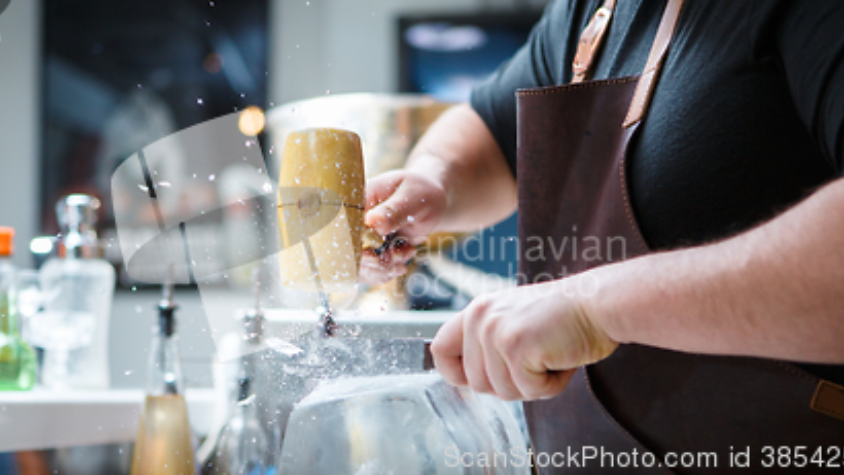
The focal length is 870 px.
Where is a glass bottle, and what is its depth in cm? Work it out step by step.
Position in the image: (75, 303)
Edge pixels: (73, 385), (79, 196)
Apparent size = sqrt((79 - 73)^2 + (385 - 196)^2) = 189 px
Actual size: about 25.0 cm
Distance = focal length * actual size / apparent size = 870 * 25.0 / 189 = 115.1 cm
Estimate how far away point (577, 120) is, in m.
0.79
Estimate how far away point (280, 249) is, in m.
0.73
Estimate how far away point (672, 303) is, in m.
0.59
